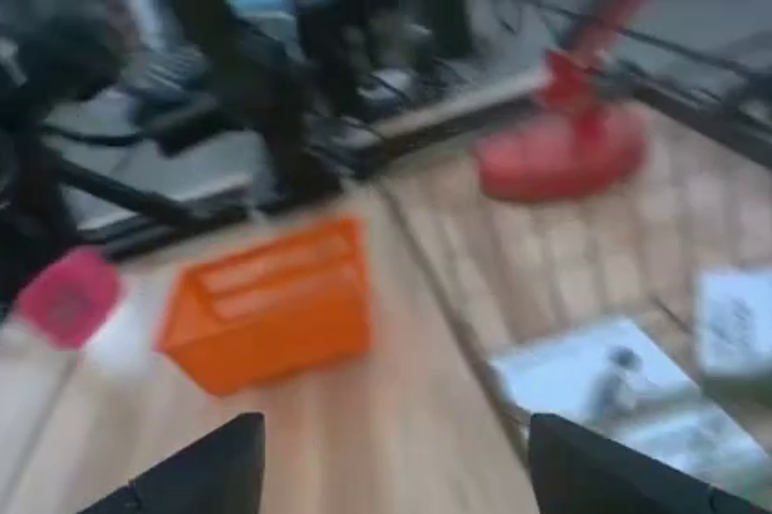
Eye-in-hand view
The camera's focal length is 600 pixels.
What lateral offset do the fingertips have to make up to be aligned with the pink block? left by 13.1 centimeters
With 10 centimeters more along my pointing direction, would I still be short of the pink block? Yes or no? yes
